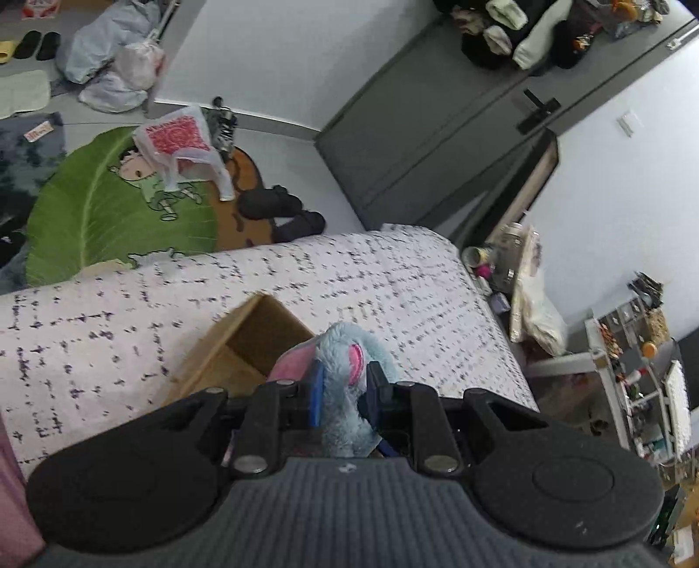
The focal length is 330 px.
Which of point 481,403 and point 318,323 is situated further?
point 318,323

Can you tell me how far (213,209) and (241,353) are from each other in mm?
751

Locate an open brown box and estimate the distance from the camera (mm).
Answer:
(244, 345), 274 mm

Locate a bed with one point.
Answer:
[131, 314]

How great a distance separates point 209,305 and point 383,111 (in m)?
1.349

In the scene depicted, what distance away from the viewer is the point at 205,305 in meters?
0.284

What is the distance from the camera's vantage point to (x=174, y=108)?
0.912m

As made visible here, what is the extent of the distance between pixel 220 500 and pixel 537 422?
0.261 feet

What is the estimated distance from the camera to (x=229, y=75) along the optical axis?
93.8cm

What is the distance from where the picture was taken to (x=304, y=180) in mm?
1349

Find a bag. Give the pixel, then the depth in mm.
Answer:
[179,144], 802 mm

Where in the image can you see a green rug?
(109, 210)

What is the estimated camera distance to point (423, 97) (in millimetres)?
1184

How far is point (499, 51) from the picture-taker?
0.824m

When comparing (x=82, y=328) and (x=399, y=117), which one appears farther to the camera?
(x=399, y=117)

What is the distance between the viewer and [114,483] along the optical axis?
0.143ft

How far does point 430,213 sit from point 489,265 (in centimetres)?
44.3

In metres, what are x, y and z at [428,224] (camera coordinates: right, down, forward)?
(0.336, -0.276, 1.289)

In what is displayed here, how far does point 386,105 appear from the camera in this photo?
1.297 meters

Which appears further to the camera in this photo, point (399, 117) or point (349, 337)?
point (399, 117)

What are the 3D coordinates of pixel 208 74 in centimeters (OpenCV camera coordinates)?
(-48.8, -76.6, 88.6)

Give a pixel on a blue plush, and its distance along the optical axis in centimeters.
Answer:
[349, 384], 14.0 centimeters
